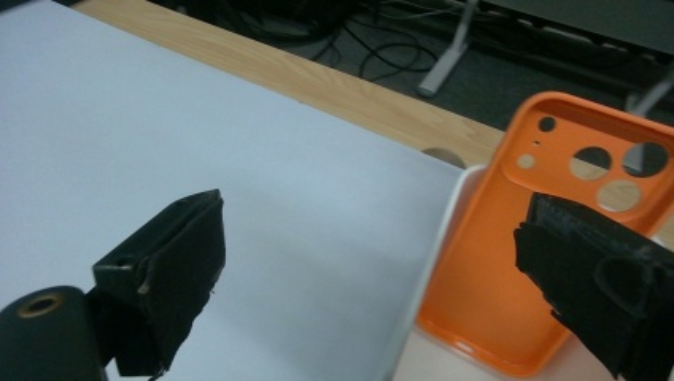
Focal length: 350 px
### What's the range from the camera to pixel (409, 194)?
0.289 m

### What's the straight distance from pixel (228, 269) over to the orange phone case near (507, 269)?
0.178 m

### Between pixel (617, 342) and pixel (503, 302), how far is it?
0.143 m

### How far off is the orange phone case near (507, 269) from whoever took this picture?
0.188 m

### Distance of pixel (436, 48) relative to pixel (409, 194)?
1.547 m

